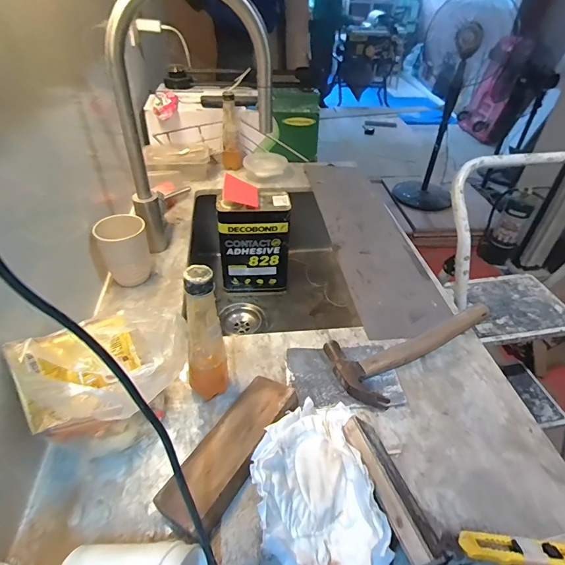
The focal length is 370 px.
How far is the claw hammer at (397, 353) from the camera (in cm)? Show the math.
Edges: (325, 354), (488, 313)
Actual size across the view ≈ 24.8 cm
Size in the image = √((488 - 325)² + (354 - 313)²) = 168 px
Depth = focal length × actual size / size in the image = 370 × 24.8 / 168 = 54.6 cm
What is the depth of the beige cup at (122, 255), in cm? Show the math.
Edges: (115, 214), (130, 287)
Actual size across the view ≈ 12.2 cm
Size in the image = √((130 - 115)² + (287 - 214)²) = 75 px
Depth = focal length × actual size / size in the image = 370 × 12.2 / 75 = 60.2 cm
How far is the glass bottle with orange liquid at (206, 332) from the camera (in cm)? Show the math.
Edges: (196, 264), (210, 399)
Actual size across the view ≈ 15.5 cm
Size in the image = √((210 - 196)² + (399 - 264)²) = 136 px
Depth = focal length × actual size / size in the image = 370 × 15.5 / 136 = 42.2 cm
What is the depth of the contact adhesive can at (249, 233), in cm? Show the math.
Edges: (235, 176), (228, 292)
Actual size across the view ≈ 28.1 cm
Size in the image = √((235 - 228)² + (292 - 176)²) = 116 px
Depth = focal length × actual size / size in the image = 370 × 28.1 / 116 = 89.6 cm
